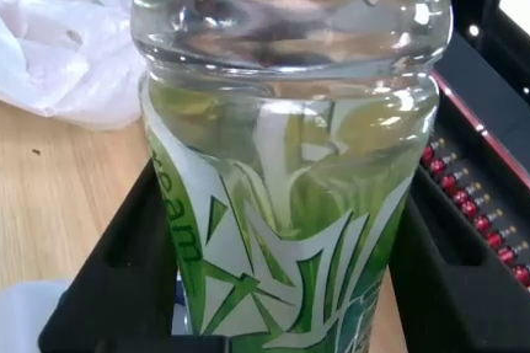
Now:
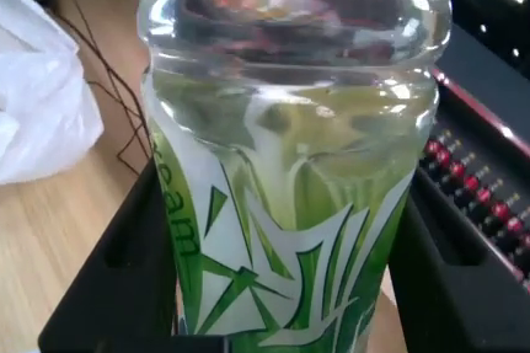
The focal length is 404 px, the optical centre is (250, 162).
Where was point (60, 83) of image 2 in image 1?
[128, 42]
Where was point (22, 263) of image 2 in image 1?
[67, 202]
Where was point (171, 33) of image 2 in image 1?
moved
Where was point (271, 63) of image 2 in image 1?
moved
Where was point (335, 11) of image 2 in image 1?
moved
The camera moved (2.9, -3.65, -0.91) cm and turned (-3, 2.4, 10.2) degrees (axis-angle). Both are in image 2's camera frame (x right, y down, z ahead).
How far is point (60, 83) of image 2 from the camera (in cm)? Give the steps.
Match in image 1: (128, 42)
Lens distortion: small
Without the rotation = (128, 42) rotated by (3, -2.4, -10.2) degrees = (85, 43)
Parallax in y = 43 − 83 = -40 px
Pixels from centre = 43 − 162 = -119 px
Depth = (focal length × move down − pixels from centre × move ahead) ÷ parallax = (404 × (-3.65) − (-119) × (-0.91)) ÷ (-40) = (-1474.6 − 108.29) ÷ (-40) = -1582.89 ÷ (-40) = 39.6 cm
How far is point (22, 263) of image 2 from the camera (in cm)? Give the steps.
Match in image 1: (67, 202)
Lens distortion: small
Without the rotation = (67, 202) rotated by (3, -2.4, -10.2) degrees = (56, 215)
Parallax in y = 215 − 263 = -48 px
Pixels from centre = 215 − 162 = 53 px
Depth = (focal length × move down − pixels from centre × move ahead) ÷ parallax = (404 × (-3.65) − 53 × (-0.91)) ÷ (-48) = (-1474.6 − (-48.23)) ÷ (-48) = -1426.37 ÷ (-48) = 29.7 cm
